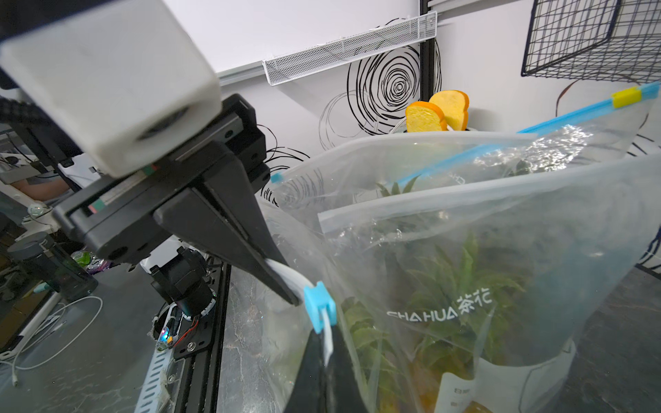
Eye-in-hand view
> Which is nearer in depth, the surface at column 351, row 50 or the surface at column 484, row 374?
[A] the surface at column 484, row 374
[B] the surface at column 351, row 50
A
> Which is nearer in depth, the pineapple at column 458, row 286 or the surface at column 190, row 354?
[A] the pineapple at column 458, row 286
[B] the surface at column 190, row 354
A
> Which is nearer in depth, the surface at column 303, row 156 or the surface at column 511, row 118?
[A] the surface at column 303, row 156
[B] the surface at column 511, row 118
B
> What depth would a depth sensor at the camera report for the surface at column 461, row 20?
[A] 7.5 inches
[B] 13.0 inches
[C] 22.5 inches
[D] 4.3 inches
C
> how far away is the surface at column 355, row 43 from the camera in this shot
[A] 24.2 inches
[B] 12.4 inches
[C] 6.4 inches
A
